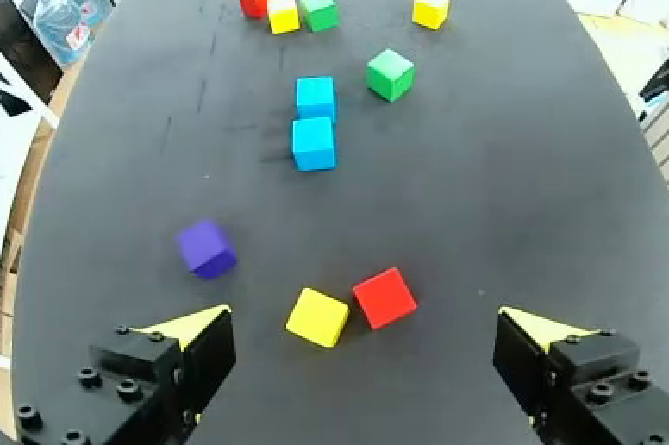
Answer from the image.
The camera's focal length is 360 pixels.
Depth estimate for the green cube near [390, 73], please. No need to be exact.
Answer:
0.30 metres.
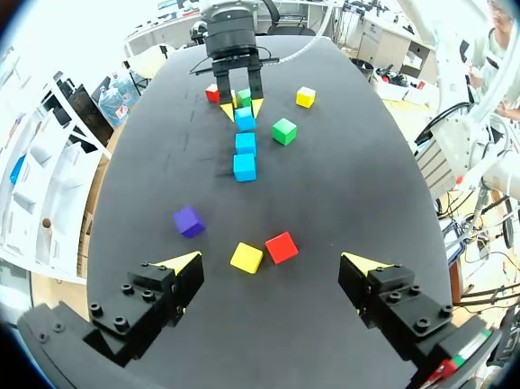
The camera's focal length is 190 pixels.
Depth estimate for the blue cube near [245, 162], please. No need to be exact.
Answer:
0.28 metres.
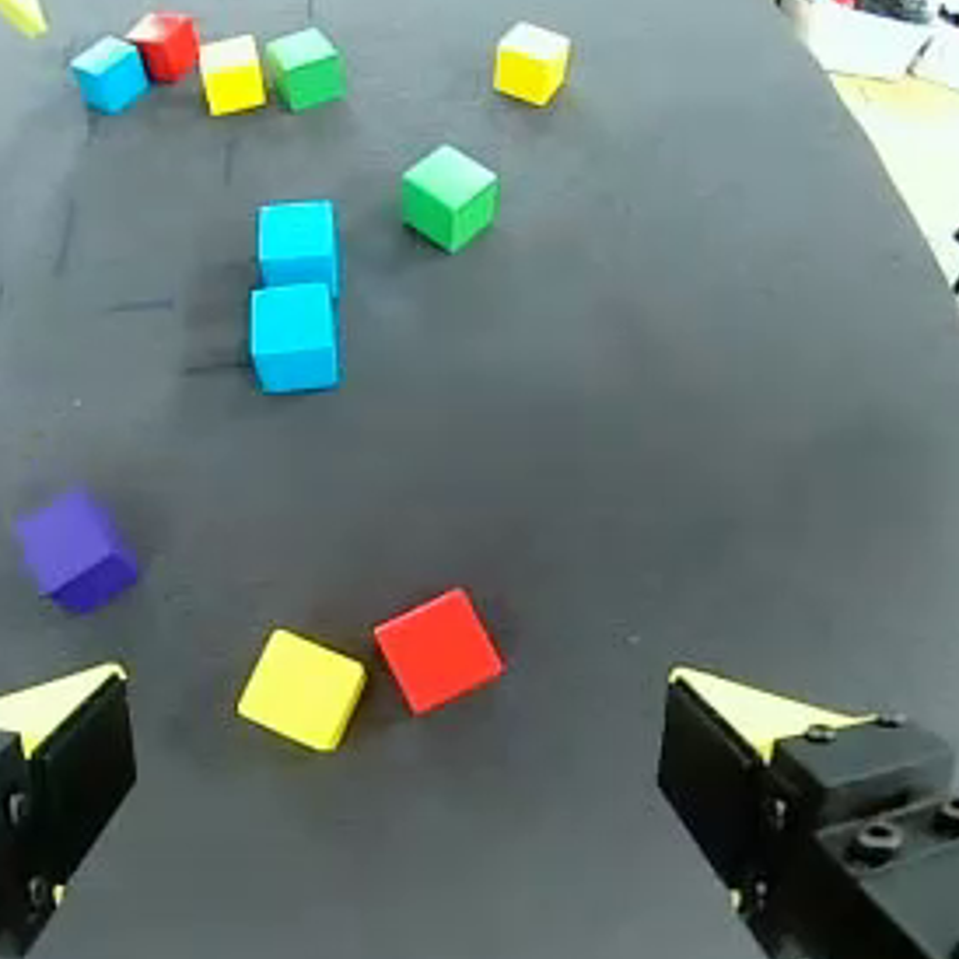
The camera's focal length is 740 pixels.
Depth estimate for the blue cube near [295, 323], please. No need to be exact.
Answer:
0.27 metres.
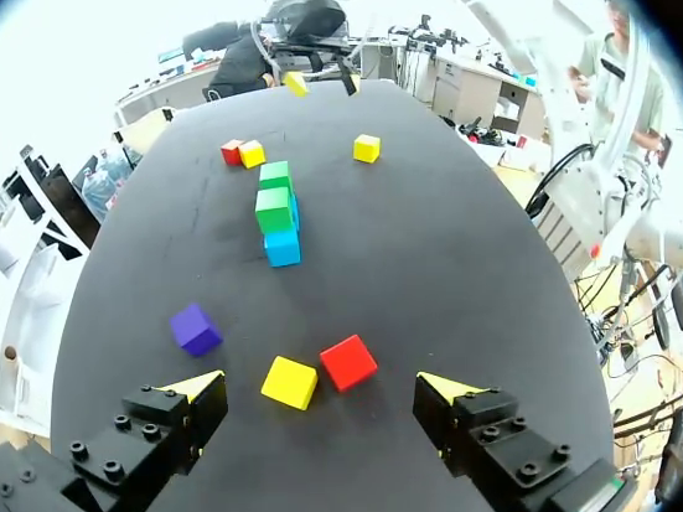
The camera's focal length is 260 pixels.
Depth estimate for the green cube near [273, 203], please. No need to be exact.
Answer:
0.22 metres.
